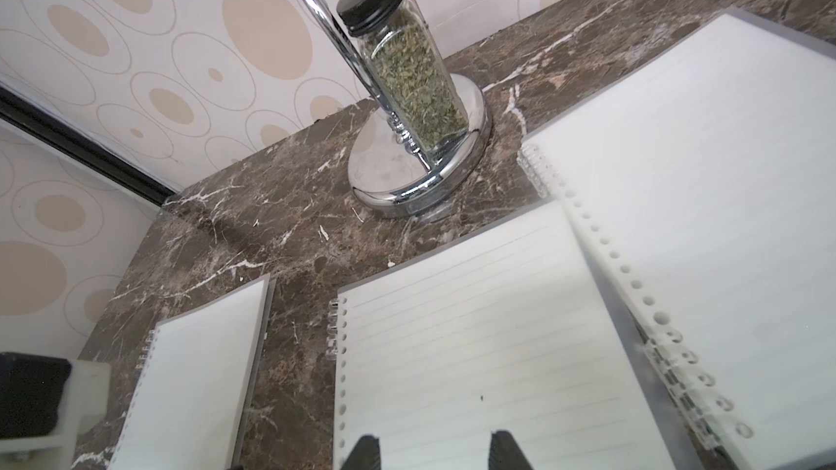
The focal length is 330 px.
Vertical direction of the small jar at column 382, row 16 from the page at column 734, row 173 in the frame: up
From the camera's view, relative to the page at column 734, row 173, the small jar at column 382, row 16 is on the left.
